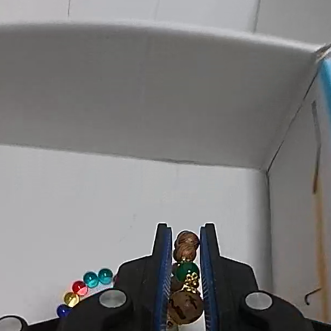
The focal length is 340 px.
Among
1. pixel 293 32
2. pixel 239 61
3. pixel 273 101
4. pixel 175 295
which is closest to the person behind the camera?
pixel 175 295

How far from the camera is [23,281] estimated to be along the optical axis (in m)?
0.203

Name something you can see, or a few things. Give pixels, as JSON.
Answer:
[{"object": "brown bead bracelet", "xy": [187, 278]}]

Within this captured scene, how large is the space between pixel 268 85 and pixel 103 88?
3.75 inches

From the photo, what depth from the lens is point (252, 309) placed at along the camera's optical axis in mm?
73

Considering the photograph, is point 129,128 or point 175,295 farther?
point 129,128

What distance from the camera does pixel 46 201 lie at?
0.233 metres

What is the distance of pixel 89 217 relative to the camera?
22.8 centimetres

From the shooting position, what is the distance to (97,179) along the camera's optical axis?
0.798ft

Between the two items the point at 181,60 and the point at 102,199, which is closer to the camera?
the point at 181,60

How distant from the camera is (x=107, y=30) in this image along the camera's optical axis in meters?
0.157

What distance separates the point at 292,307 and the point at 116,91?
15.6 cm

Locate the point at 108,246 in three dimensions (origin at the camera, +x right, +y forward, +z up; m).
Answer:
(-0.039, 0.217, -0.054)

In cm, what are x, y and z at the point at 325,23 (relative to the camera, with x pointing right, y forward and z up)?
(8.5, 15.2, 7.6)

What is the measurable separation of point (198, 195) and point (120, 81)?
10.0 cm

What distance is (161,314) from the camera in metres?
0.077

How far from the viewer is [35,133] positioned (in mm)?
239

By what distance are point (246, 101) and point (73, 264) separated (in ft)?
0.497
